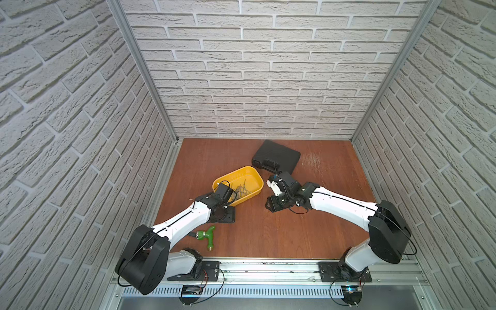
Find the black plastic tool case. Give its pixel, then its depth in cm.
(274, 157), 107.6 cm
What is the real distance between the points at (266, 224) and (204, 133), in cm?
71.2
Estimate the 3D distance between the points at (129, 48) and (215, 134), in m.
0.605
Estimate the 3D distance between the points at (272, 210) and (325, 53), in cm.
74.7
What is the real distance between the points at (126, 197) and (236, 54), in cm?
80.0
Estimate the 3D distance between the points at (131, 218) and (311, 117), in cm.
108.4
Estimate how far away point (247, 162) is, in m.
1.112
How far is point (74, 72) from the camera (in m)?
0.556
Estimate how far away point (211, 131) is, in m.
1.230
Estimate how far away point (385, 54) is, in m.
0.859
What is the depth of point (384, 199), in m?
0.975
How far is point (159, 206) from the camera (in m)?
0.942
